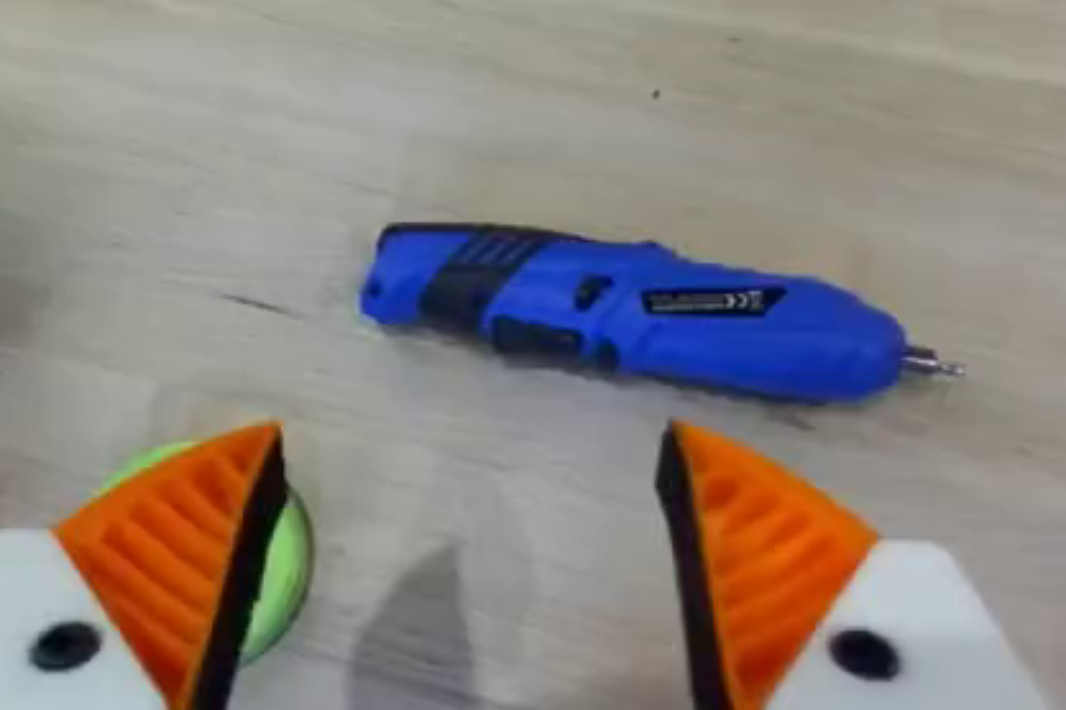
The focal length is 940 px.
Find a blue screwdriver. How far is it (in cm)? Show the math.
Position in the image: (632, 302)
Edge pixels: (369, 269), (933, 355)
Span in the image = √((933 − 369)² + (355 − 269)²) = 571 px
Physical span ≈ 22.4 cm
Depth = focal length × physical span / span in the image = 940 × 22.4 / 571 = 36.9 cm
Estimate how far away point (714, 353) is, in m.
0.35
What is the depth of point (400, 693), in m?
0.35
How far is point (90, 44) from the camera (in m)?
0.46
